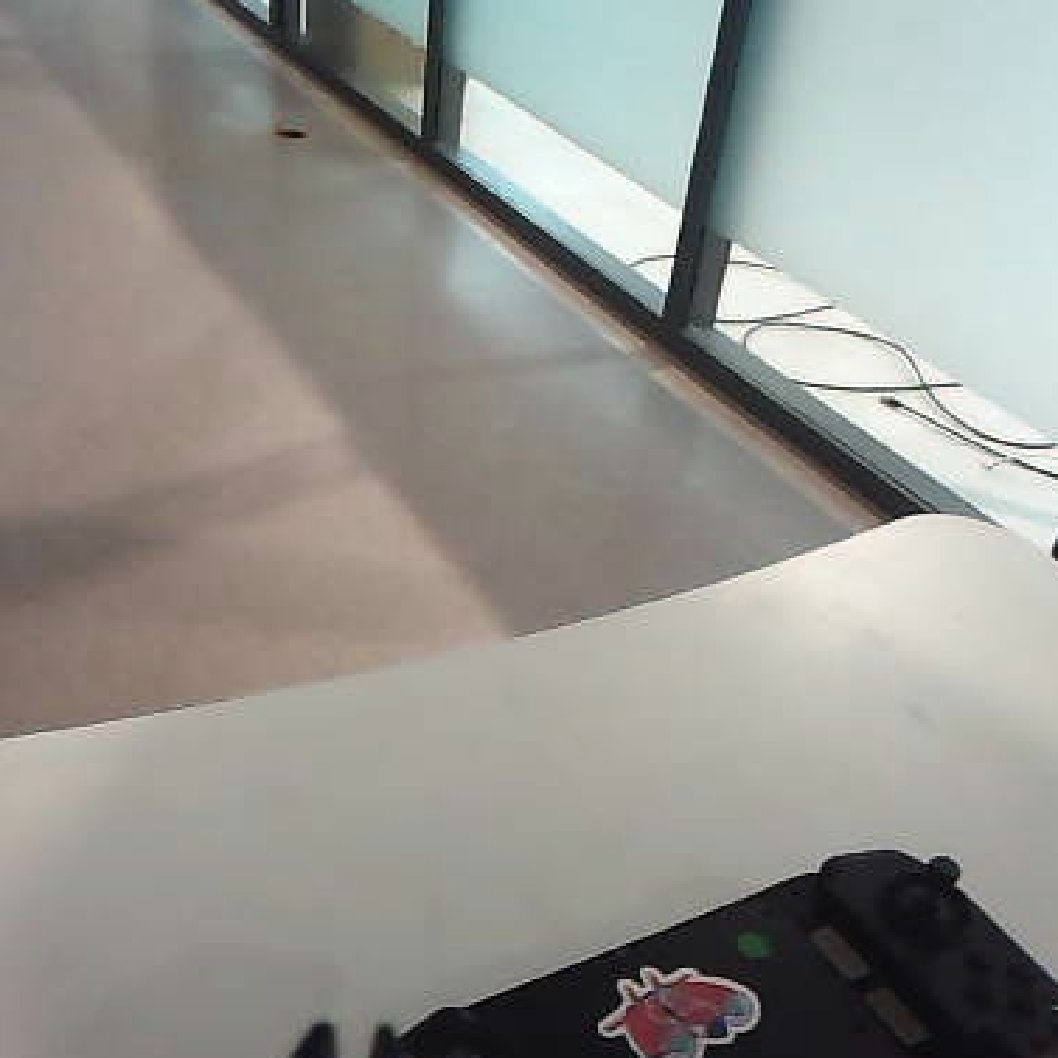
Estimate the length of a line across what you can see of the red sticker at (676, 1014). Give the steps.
Physical size ~ 3.5 cm
Edge pixels: (619, 986), (729, 1041)
Size in the image = sqrt((729 - 619)**2 + (1041 - 986)**2) = 123 px
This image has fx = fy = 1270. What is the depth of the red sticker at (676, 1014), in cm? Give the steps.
Distance from the camera = focal length * physical size / size in the image = 1270 * 3.5 / 123 = 36.1 cm
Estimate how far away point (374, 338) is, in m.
2.387
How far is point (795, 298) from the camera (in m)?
2.578
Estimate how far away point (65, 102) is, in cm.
330.0
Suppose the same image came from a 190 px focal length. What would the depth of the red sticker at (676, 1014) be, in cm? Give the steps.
Distance from the camera = focal length * physical size / size in the image = 190 * 3.5 / 123 = 5.4 cm
